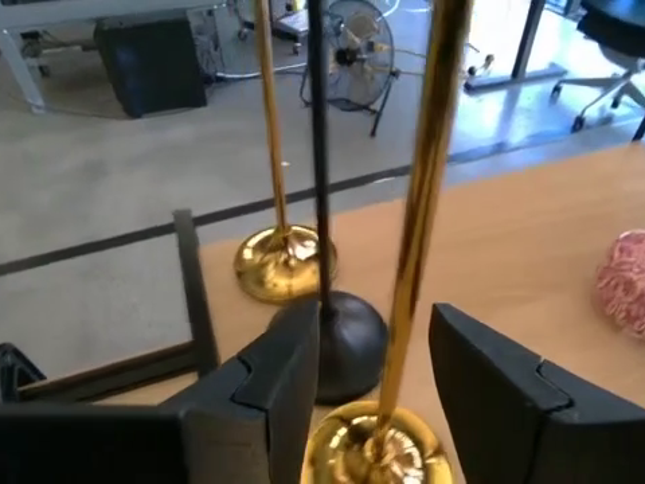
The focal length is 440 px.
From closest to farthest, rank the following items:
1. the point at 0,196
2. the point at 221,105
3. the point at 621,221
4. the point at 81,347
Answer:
the point at 621,221, the point at 81,347, the point at 0,196, the point at 221,105

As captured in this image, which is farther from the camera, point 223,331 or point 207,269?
point 207,269

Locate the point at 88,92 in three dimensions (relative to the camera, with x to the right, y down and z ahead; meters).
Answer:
(-1.462, -0.934, 2.737)

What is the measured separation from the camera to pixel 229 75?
9.325ft

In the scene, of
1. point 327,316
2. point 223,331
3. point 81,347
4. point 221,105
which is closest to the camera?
point 327,316

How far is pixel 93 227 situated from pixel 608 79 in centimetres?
280.4

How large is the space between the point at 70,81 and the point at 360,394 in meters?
3.30

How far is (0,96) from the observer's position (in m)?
2.74

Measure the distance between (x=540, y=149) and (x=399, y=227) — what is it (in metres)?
2.21

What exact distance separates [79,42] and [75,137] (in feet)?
2.05

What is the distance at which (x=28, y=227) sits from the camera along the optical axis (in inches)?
71.56

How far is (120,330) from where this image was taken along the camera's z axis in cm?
143.2

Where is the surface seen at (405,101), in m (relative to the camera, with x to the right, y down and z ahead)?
(0.497, -0.841, 2.597)

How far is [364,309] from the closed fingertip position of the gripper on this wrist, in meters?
0.13

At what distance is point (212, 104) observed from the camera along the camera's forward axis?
8.546 ft

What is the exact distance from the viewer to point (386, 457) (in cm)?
18.4

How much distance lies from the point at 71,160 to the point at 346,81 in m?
1.49

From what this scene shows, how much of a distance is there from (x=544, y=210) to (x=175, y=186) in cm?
190.4

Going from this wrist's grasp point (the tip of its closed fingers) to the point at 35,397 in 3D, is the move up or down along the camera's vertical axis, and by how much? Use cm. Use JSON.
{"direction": "down", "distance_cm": 11.1}

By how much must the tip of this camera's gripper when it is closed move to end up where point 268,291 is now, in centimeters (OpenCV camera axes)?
(-4.5, 0.9, 15.1)

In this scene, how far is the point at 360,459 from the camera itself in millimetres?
182

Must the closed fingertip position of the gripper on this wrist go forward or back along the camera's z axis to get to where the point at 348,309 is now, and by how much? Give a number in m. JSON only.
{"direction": "forward", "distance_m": 0.124}

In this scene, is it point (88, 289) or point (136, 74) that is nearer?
point (88, 289)

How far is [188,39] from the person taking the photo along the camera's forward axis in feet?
7.77

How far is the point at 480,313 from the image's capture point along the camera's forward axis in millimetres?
253

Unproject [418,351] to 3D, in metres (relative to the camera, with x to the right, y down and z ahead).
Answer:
(0.053, 0.060, 0.235)

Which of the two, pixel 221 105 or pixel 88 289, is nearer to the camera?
pixel 88 289
